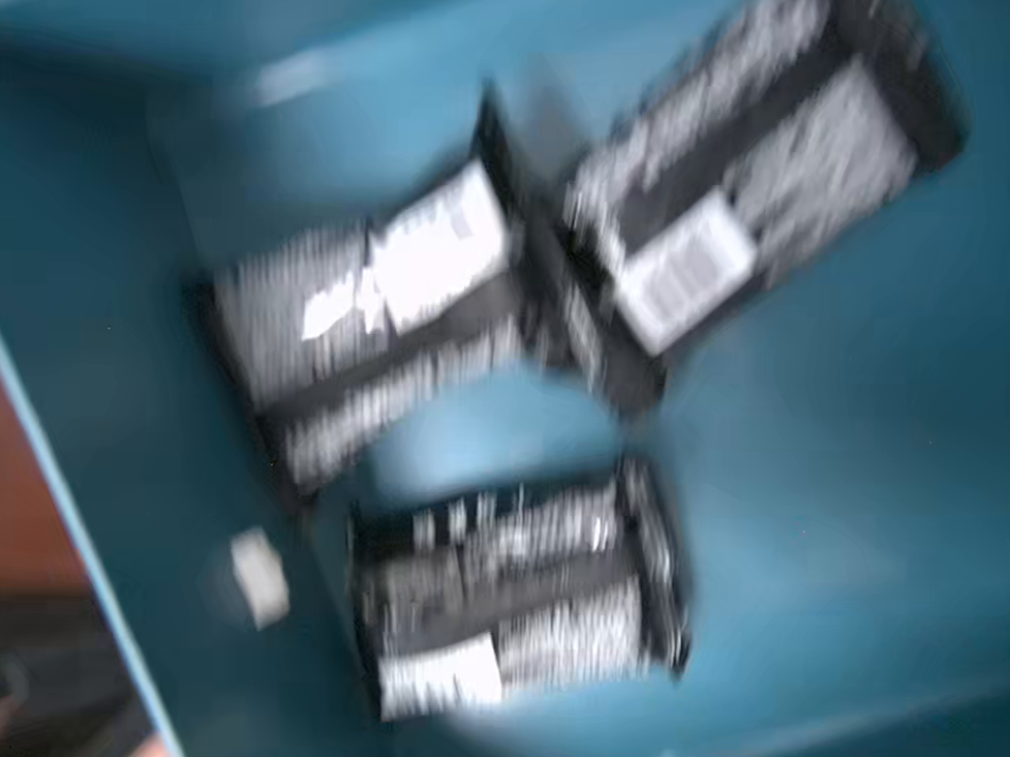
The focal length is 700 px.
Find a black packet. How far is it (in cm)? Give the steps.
Location: (524, 585)
Edge pixels: (353, 611), (683, 561)
Span in the image = √((683 − 353)² + (611 − 561)²) = 334 px
True span ≈ 7.5 cm
Depth = focal length × true span ÷ span in the image = 700 × 7.5 ÷ 334 = 15.7 cm
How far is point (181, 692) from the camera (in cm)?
12.0
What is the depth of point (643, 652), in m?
0.16
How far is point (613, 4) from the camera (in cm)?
14.5
